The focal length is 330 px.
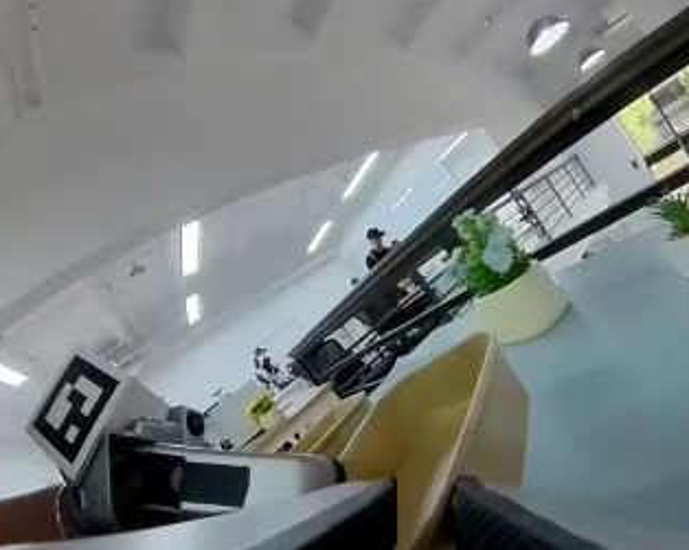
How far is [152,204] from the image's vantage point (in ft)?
6.737

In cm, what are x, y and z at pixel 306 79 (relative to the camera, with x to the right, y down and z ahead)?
(-41.8, -181.8, 300.9)

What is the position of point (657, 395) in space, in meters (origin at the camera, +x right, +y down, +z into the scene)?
(0.197, 0.074, 0.143)

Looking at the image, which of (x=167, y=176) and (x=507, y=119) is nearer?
(x=167, y=176)

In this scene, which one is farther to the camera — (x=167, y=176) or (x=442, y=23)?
(x=442, y=23)

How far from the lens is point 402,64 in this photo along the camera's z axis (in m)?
3.798

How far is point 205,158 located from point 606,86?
2397 millimetres

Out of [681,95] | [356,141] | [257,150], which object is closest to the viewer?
[257,150]

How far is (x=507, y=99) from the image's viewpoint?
4.862 m

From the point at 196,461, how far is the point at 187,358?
241.80 inches

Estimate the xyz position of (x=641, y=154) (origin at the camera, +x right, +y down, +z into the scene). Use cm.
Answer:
(522.2, -245.8, 443.8)

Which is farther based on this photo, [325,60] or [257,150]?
[325,60]

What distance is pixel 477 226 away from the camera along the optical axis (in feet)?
1.354

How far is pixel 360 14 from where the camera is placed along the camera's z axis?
128.24 inches

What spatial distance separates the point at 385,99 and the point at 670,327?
374.6 centimetres

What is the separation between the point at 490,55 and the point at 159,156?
194.46 inches

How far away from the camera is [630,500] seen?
0.102m

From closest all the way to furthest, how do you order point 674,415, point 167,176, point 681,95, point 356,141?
point 674,415, point 167,176, point 356,141, point 681,95

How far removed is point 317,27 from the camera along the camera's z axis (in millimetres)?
3186

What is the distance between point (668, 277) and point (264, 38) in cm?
376.5

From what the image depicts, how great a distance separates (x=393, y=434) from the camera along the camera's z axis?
17.8 cm

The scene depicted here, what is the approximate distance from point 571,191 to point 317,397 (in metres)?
5.696

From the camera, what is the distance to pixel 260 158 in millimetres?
2497
